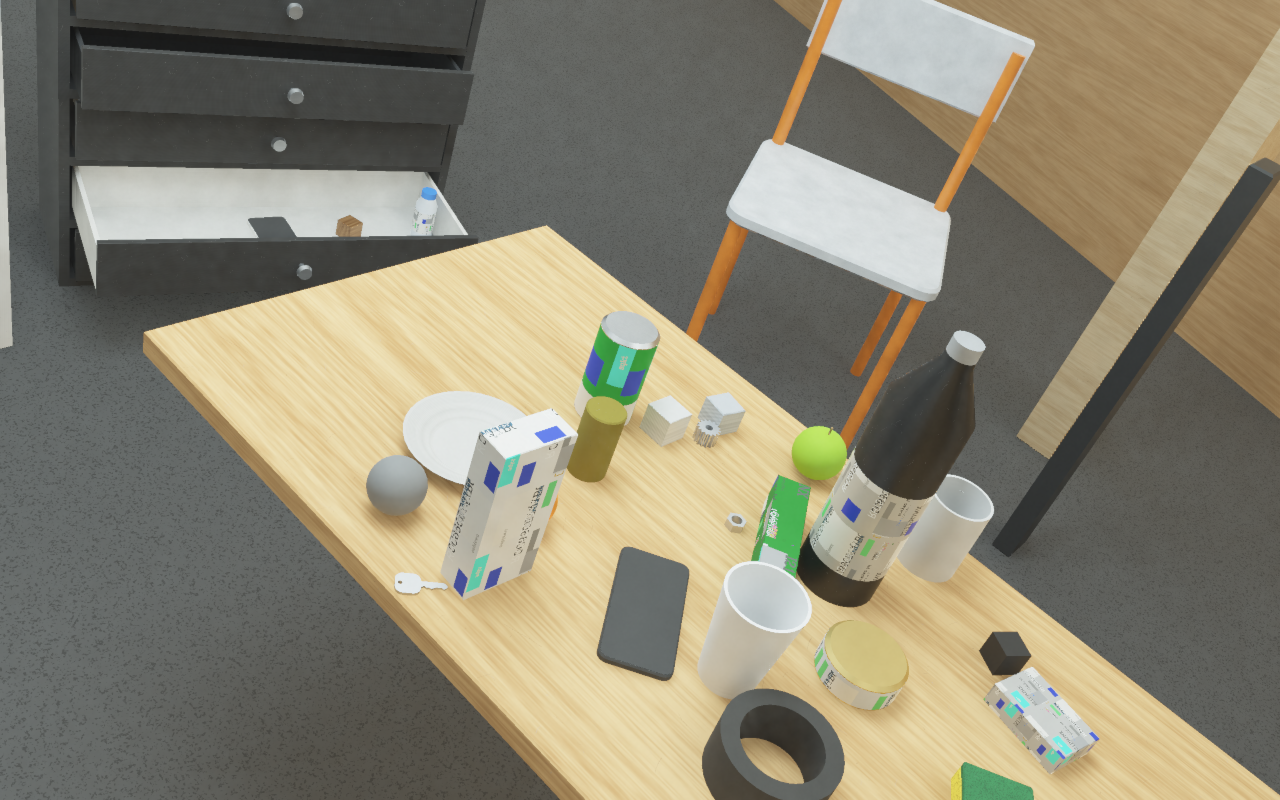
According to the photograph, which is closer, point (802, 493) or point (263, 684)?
point (802, 493)

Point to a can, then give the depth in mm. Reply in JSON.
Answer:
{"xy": [619, 360], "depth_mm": 1228}

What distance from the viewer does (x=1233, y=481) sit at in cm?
291.4

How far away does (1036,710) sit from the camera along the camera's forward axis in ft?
3.639

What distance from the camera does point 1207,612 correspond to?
2.452 metres

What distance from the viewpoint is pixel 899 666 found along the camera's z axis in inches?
42.84

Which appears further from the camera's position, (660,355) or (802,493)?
(660,355)

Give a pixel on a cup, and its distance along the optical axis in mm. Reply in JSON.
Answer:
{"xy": [746, 642], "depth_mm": 986}

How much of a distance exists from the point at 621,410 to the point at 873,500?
0.269m

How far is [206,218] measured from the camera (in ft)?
7.308

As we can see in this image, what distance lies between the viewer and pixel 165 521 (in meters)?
1.826

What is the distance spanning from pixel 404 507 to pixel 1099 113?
3243mm

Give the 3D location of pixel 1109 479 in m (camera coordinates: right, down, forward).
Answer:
(1.113, 0.188, 2.748)

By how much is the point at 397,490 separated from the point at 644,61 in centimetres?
314.9

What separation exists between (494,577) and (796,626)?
274 mm

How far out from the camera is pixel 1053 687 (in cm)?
118.1

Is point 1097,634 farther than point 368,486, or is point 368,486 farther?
point 1097,634

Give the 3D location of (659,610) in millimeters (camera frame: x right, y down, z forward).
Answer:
(18, 198, 1091)

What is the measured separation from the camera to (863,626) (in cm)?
111.6
